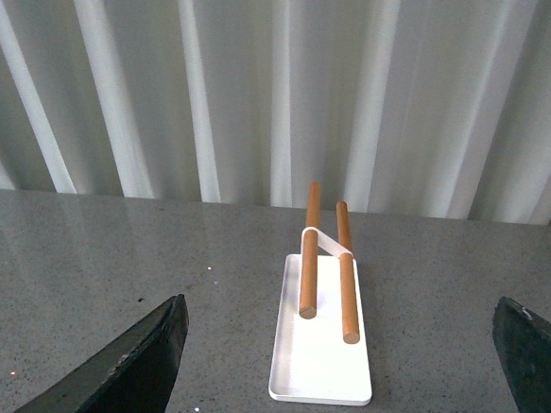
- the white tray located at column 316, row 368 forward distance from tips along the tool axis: 210 mm
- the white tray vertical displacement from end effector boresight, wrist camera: 271 mm down
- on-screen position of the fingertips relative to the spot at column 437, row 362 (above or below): above
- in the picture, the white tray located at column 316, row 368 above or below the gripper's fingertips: below
